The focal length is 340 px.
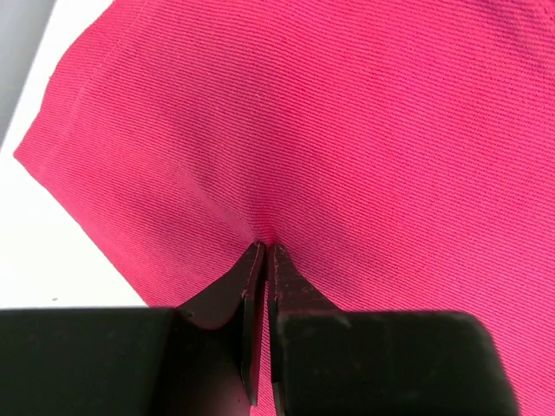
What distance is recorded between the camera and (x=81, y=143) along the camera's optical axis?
154 millimetres

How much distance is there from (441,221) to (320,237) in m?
0.05

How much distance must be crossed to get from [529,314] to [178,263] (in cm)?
14.4

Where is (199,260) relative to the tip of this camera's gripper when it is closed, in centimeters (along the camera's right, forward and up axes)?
(-3.1, 0.5, -0.5)

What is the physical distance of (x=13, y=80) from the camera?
17.4 cm

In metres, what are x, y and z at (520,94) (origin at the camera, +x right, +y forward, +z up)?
(0.080, 0.111, 0.039)

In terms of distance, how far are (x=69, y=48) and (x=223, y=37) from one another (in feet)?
0.24

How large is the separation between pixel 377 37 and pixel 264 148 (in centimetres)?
5.7

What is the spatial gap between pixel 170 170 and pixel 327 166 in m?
0.07

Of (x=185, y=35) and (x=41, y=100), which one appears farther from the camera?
(x=41, y=100)

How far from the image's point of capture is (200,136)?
0.14m

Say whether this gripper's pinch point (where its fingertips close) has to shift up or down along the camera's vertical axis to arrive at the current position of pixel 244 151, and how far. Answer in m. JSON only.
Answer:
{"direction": "up", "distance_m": 0.041}

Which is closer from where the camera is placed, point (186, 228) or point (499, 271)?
point (499, 271)

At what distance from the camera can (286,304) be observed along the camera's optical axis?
81mm

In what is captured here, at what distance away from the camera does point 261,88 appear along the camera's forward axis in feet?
0.42

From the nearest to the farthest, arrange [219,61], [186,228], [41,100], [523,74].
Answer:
[523,74] < [219,61] < [186,228] < [41,100]

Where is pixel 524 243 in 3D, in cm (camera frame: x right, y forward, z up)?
(8.8, 12.1, -1.1)

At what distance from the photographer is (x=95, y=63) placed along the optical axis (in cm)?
14.3

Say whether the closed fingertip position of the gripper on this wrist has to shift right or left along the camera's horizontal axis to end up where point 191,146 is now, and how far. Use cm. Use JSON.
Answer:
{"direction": "left", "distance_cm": 3.1}

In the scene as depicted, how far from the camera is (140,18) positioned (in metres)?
0.14

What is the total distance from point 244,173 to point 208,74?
0.135 feet

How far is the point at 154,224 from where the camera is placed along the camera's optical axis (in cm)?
15.4

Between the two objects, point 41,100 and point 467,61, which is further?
point 41,100

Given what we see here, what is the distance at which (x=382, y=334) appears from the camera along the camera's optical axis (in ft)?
0.10

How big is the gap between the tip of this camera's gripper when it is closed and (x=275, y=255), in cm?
2.6

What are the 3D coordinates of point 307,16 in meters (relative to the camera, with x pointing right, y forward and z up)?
(0.010, 0.122, 0.071)

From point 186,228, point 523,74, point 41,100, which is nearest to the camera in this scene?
point 523,74
